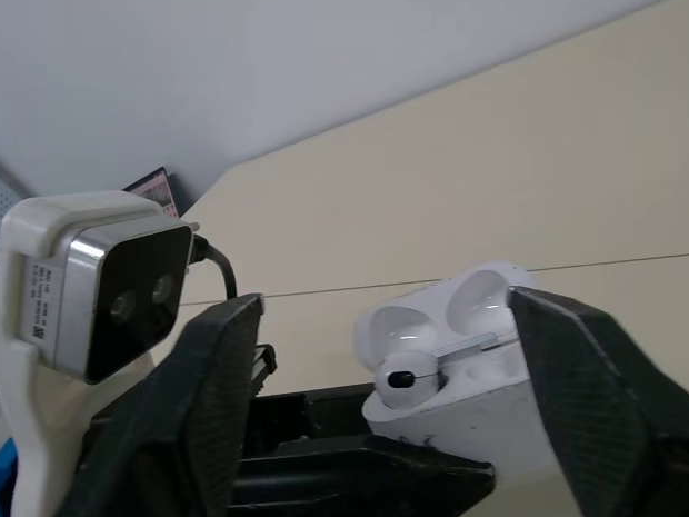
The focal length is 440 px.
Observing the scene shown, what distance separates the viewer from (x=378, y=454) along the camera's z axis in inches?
3.80

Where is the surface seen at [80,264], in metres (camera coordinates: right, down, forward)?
(-0.057, 0.001, 0.095)

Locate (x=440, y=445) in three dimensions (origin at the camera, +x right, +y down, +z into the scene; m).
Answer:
(0.023, 0.044, 0.102)

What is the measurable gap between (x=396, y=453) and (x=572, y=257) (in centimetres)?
20.3

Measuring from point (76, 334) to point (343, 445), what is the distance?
6.5cm

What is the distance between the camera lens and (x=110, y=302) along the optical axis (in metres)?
0.101

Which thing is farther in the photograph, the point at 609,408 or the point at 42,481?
the point at 42,481

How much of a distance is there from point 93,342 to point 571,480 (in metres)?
0.102

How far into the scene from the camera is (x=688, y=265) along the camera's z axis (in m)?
0.213

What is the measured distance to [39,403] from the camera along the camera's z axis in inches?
4.05

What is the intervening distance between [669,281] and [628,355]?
0.185m

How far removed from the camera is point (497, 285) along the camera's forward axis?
121mm

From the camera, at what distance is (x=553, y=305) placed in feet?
0.269

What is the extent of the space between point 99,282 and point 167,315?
30 mm

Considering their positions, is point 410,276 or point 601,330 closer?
point 601,330

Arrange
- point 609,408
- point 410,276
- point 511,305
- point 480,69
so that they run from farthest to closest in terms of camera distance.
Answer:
point 480,69
point 410,276
point 511,305
point 609,408

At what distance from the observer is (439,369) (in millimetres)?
113

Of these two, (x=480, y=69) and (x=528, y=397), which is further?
(x=480, y=69)

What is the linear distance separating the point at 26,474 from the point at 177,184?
97.5 cm

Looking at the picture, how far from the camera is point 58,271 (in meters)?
0.095

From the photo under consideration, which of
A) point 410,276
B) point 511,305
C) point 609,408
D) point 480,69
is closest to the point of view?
point 609,408

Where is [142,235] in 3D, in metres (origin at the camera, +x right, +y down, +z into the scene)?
(-0.049, -0.006, 0.106)

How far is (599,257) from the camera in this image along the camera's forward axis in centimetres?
24.3
